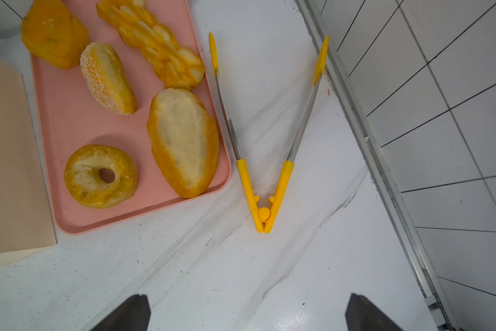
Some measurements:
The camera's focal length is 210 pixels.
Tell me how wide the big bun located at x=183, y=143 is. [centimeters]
approx. 8.7 cm
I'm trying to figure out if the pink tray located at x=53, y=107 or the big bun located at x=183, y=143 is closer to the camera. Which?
the big bun
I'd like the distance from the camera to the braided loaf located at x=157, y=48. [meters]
approx. 0.328 m
